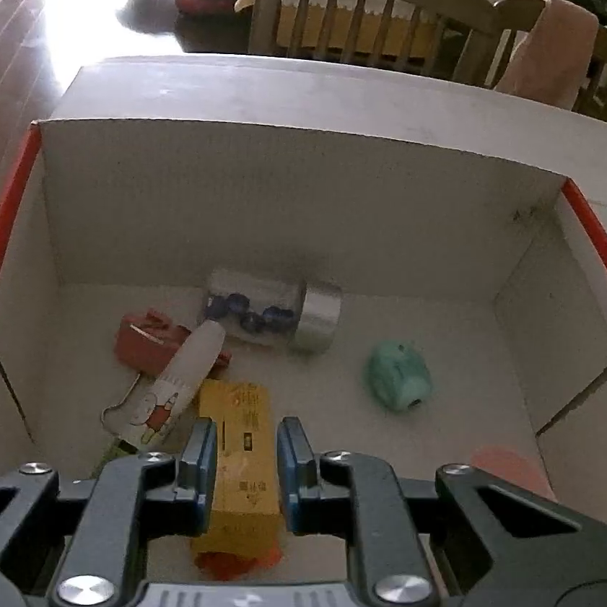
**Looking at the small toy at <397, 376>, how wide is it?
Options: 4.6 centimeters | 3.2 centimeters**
3.2 centimeters

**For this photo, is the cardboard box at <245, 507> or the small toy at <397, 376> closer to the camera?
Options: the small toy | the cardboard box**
the cardboard box

